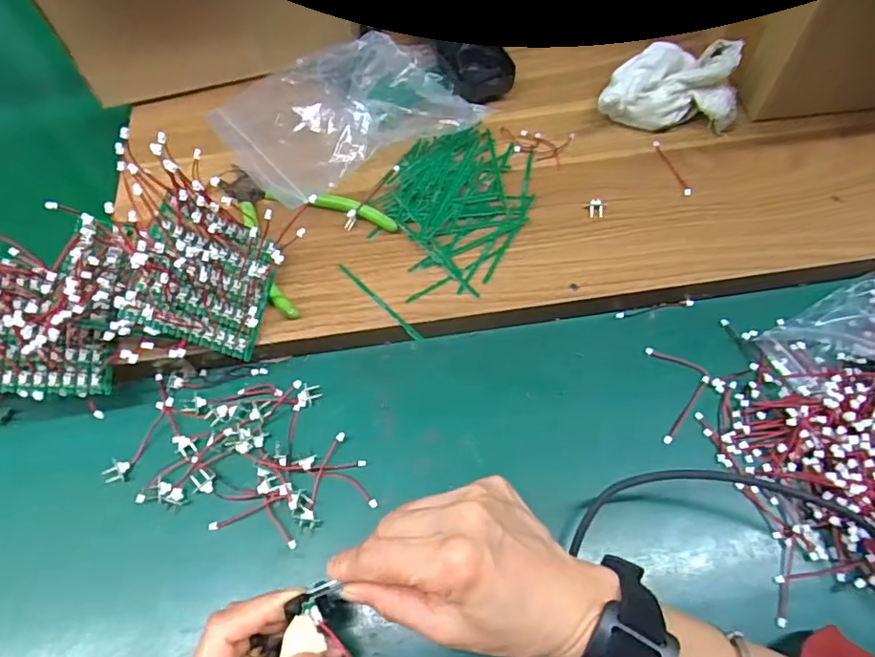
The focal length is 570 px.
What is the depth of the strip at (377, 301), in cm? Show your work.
Endpoints: (340, 264), (420, 340)
Actual size: about 7.7 cm
Size in the image = sqrt((420 - 340)^2 + (340 - 264)^2) = 110 px
Depth = focal length * actual size / size in the image = 570 * 7.7 / 110 = 39.9 cm
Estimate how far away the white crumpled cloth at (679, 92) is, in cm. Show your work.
Endpoints: (597, 99), (737, 103)
Actual size: about 11.1 cm
Size in the image = sqrt((737 - 597)^2 + (103 - 99)^2) = 140 px
Depth = focal length * actual size / size in the image = 570 * 11.1 / 140 = 45.2 cm
